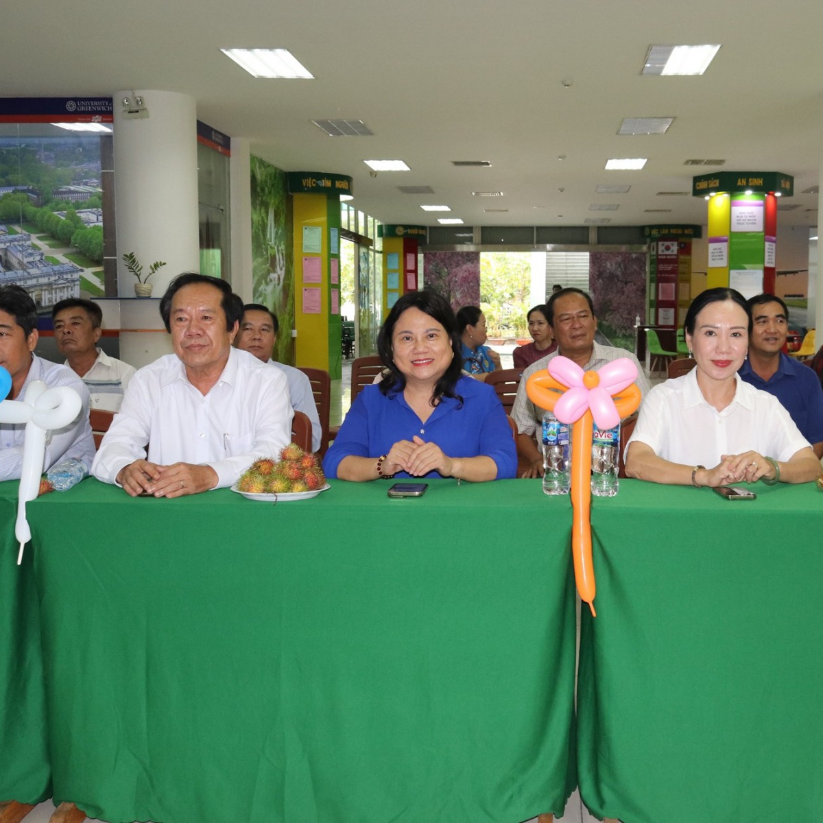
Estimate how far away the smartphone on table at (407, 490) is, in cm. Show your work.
Endpoints: (387, 490), (426, 490)
Actual size ~ 9.7 cm
Apparent size = 426 - 387 = 39 px
Focal length ~ 870 px
Depth = focal length * actual size / apparent size = 870 * 9.7 / 39 = 216.4 cm
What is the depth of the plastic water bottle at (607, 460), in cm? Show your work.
Endpoints: (607, 430), (604, 496)
Actual size ~ 16.8 cm
Apparent size = sqrt((607 - 604)**2 + (496 - 430)**2) = 66 px
Depth = focal length * actual size / apparent size = 870 * 16.8 / 66 = 221.5 cm
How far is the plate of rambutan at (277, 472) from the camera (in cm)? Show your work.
Endpoints: (241, 494), (316, 456)
Actual size ~ 20.3 cm
Apparent size = sqrt((316 - 241)**2 + (494 - 456)**2) = 84 px
Depth = focal length * actual size / apparent size = 870 * 20.3 / 84 = 210.2 cm
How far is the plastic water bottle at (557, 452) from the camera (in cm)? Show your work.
Endpoints: (553, 413), (552, 494)
Actual size ~ 22.4 cm
Apparent size = sqrt((553 - 552)**2 + (494 - 413)**2) = 81 px
Depth = focal length * actual size / apparent size = 870 * 22.4 / 81 = 240.6 cm
